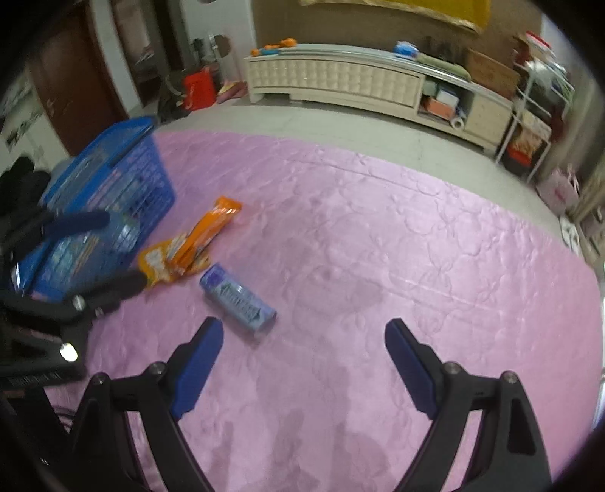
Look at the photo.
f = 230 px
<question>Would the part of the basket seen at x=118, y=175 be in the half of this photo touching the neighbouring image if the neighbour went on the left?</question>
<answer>yes</answer>
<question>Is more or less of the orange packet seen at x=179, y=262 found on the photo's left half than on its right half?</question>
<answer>more</answer>
